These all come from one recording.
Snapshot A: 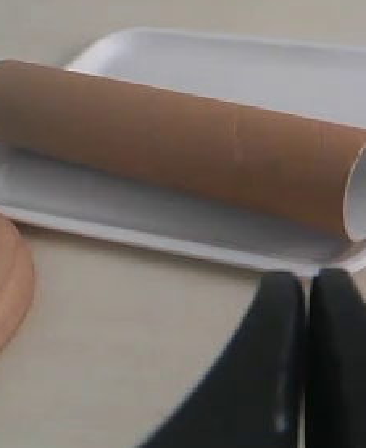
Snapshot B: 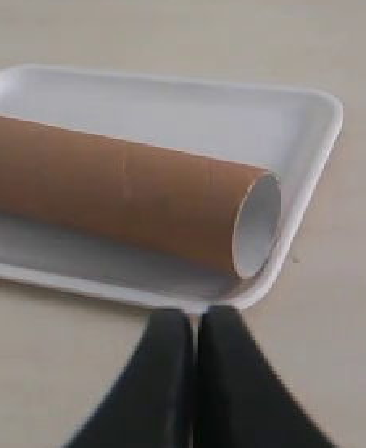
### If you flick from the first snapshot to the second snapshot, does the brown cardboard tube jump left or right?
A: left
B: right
A

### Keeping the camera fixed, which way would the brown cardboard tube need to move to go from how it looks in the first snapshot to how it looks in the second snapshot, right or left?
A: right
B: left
B

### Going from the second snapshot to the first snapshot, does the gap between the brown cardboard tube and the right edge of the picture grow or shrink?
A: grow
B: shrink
B

